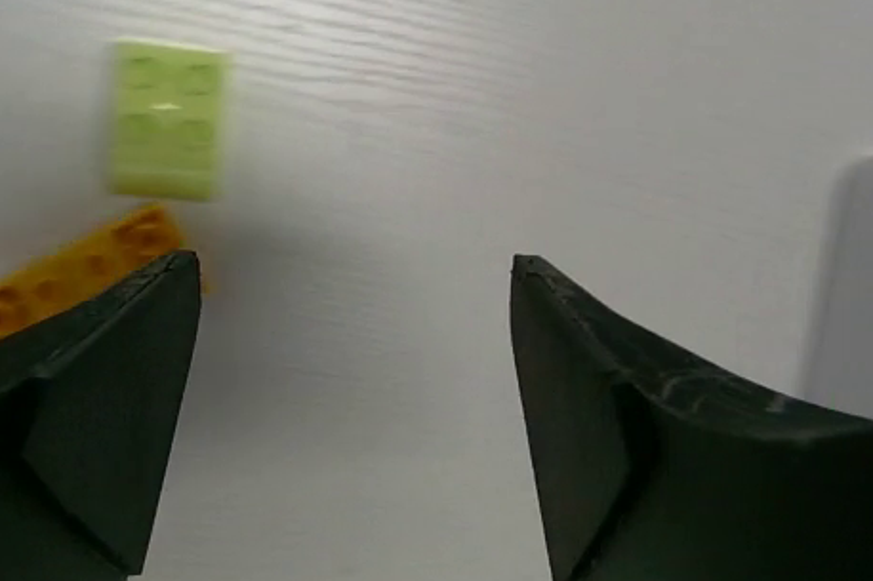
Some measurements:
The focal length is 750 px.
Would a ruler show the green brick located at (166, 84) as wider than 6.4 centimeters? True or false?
False
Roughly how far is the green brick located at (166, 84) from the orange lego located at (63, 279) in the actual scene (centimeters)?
6.3 centimeters
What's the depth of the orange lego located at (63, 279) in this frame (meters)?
0.215 meters
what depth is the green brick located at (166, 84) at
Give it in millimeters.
213 millimeters
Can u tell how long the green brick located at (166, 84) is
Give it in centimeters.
4.7 centimeters
